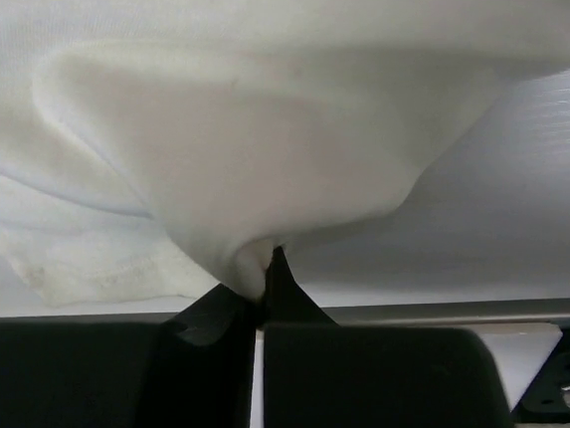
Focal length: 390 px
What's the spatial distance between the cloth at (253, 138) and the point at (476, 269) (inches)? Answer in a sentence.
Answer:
The real-world distance between the cloth at (253, 138) and the point at (476, 269) is approximately 4.0 in.
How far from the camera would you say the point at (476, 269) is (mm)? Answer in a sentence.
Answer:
The point at (476, 269) is at a depth of 152 mm.
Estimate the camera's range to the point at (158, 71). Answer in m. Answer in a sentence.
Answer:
The point at (158, 71) has a depth from the camera of 0.104 m.
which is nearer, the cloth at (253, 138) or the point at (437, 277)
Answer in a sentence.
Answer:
Of the cloth at (253, 138) and the point at (437, 277), the camera is closer to the cloth at (253, 138).
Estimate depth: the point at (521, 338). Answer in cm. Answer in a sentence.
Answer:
From the lens, the point at (521, 338) is about 17.0 cm away.
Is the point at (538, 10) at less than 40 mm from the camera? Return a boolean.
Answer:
False
